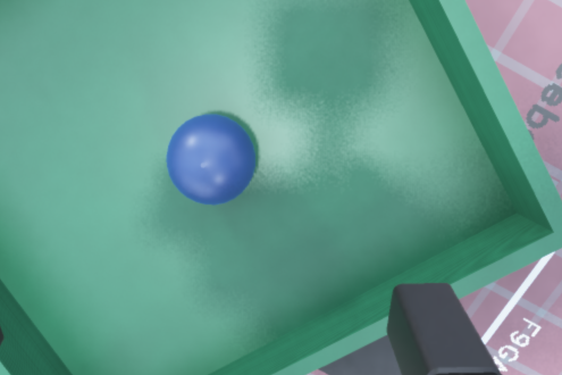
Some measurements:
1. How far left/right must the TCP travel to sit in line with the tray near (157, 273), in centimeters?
3 to the left
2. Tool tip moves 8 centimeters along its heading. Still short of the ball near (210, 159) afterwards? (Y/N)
Y
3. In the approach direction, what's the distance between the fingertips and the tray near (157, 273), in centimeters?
13
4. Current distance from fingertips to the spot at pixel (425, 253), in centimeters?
16
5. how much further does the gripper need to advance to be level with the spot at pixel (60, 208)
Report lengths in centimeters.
14
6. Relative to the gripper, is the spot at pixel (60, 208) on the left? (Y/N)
Y
